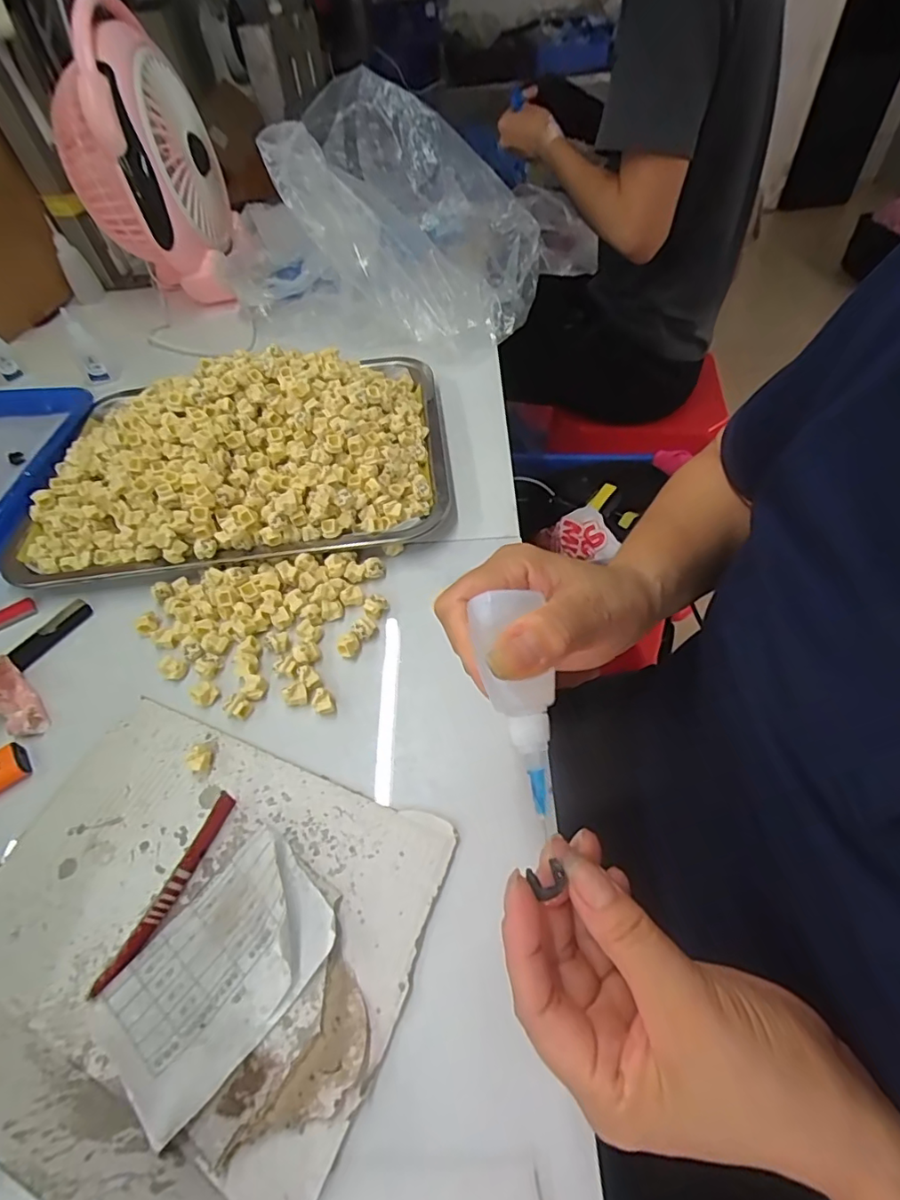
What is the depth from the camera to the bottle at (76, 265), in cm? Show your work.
Edge pixels: (47, 215), (90, 303)
True size parallel to the image plane ≈ 13.4 cm
Size in pixels = sqrt((90 - 47)^2 + (303 - 215)^2) = 98 px
Focal length ≈ 550 px
Depth = focal length * true size / size in pixels = 550 * 13.4 / 98 = 75.2 cm
